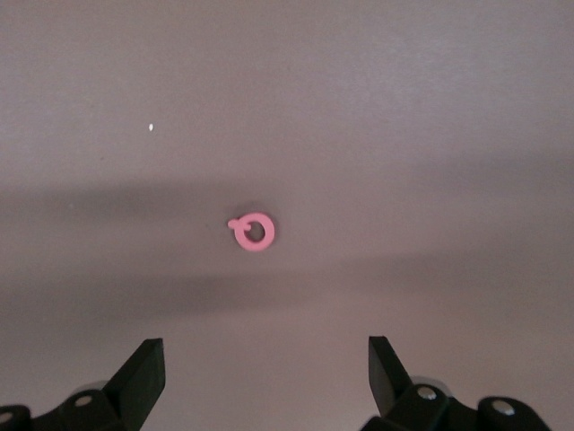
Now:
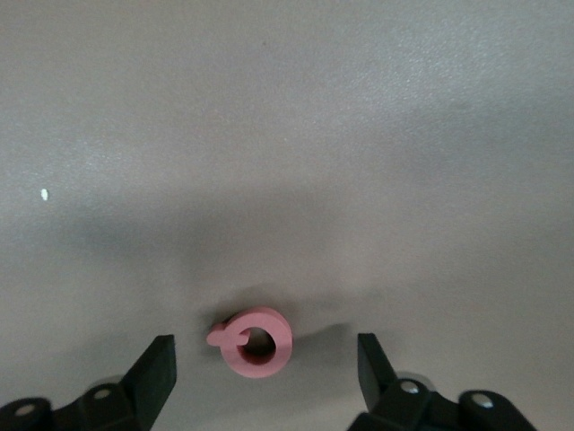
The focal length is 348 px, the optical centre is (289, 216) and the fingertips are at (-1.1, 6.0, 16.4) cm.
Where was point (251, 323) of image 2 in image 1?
[253, 218]
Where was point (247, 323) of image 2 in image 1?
[251, 218]
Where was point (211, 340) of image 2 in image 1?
[230, 224]
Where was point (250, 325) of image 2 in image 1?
[252, 219]
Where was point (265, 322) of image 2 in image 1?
[262, 218]
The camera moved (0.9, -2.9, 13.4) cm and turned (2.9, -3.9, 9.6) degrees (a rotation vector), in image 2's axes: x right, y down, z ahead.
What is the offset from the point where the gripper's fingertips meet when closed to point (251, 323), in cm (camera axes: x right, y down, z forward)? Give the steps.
Match in image 1: (253, 218)
Lens distortion: small
Without the rotation = (253, 218) rotated by (-2.9, 3.9, -9.6) degrees = (279, 239)
Disparity in y = 239 − 323 = -84 px
Pixels from centre = 239 − 216 = 23 px
Depth = (focal length × move down − pixels from centre × move ahead) / disparity = (348 × (-2.9) − 23 × 13.4) / (-84) = (-1009.2 − 308.2) / (-84) = -1317.4 / (-84) = 15.7 cm
Right of the camera = (x − centre x) × depth / focal length = (251 − 289) × 15.7 / 348 = -1.7 cm
Down from the camera = (y − centre y) × depth / focal length = (323 − 216) × 15.7 / 348 = 4.8 cm
From the fingertips = (right, down, depth) − fingertips = (-1.7, 4.8, 15.7) − (-1.1, 6.0, 16.4) = (-0.6, -1.2, -0.7) cm
Between the fingers? maybe
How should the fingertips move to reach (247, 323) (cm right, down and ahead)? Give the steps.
Match in image 1: (251, 218)
Lens distortion: small
Without the rotation = (251, 218) rotated by (-2.9, 3.9, -9.6) degrees = (277, 240)
Disparity in y = 240 − 323 = -83 px
Pixels from centre = 240 − 216 = 24 px
Depth = (focal length × move down − pixels from centre × move ahead) / disparity = (348 × (-2.9) − 24 × 13.4) / (-83) = (-1009.2 − 321.6) / (-83) = -1330.8 / (-83) = 16.0 cm
Right of the camera = (x − centre x) × depth / focal length = (247 − 289) × 16.0 / 348 = -1.9 cm
Down from the camera = (y − centre y) × depth / focal length = (323 − 216) × 16.0 / 348 = 4.9 cm
From the fingertips = (right, down, depth) − fingertips = (-1.9, 4.9, 16.0) − (-1.1, 6.0, 16.4) = (-0.8, -1.1, -0.4) cm
Between the fingers? maybe
